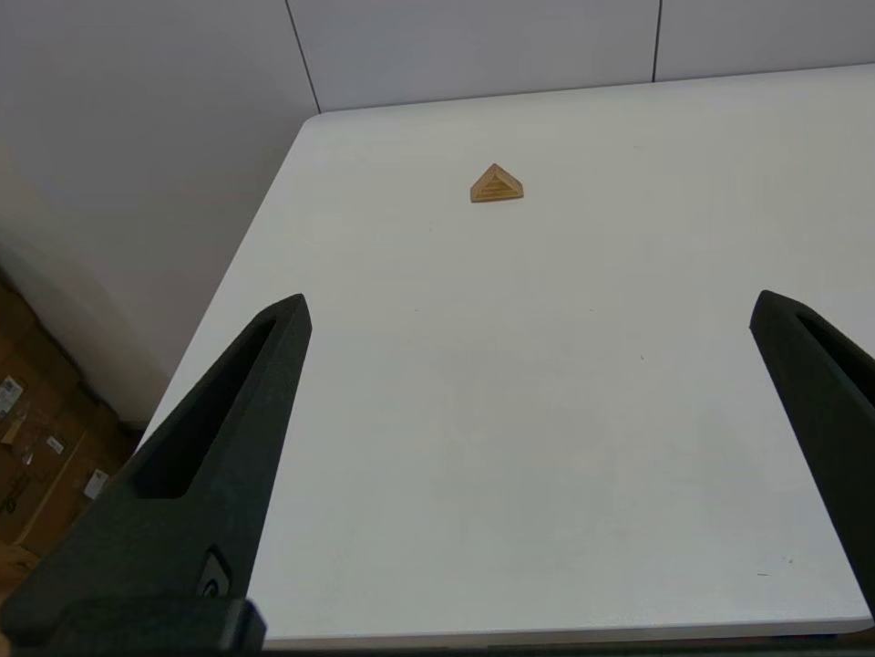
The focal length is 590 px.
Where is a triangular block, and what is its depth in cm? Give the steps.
Pixel: (498, 188)
Opposite edges: (473, 184), (517, 179)
Span in the image = √((517 - 473)² + (184 - 179)²) = 44 px
Actual span ≈ 3.9 cm
Distance from the camera = focal length · actual span / span in the image = 590 · 3.9 / 44 = 52.3 cm
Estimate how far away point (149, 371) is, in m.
1.141
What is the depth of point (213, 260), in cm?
86.4
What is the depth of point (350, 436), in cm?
35.8
